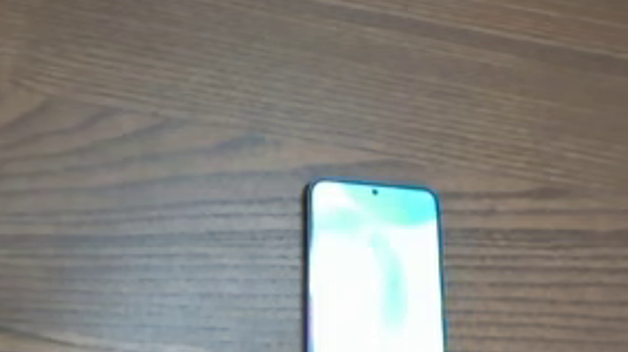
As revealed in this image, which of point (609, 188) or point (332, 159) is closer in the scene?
point (332, 159)

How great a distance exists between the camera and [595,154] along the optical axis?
0.472 m

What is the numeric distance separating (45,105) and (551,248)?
0.971 ft

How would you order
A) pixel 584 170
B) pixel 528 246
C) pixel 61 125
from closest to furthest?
pixel 61 125, pixel 528 246, pixel 584 170

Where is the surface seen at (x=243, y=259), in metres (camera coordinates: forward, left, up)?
(0.378, 0.038, -0.044)

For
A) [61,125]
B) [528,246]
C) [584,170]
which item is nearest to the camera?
[61,125]

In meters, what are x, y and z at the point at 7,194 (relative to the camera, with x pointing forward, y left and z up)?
(0.347, 0.154, -0.009)

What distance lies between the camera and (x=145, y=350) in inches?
13.70

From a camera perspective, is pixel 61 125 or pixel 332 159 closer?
pixel 61 125

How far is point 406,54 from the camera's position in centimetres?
44.9

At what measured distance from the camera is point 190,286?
14.36 inches

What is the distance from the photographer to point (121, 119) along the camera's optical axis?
14.89 inches

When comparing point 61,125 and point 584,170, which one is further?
point 584,170

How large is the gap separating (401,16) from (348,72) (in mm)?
54

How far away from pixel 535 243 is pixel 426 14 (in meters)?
0.151

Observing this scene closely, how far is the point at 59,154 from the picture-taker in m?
0.361

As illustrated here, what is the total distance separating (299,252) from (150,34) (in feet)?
0.480

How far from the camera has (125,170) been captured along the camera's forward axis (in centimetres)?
37.1

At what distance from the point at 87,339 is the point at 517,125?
281 millimetres

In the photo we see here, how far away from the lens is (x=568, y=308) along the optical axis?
43.4cm

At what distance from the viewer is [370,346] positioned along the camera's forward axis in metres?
0.380

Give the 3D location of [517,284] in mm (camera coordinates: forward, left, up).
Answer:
(428, -112, -61)

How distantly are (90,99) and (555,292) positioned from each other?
28.2 centimetres
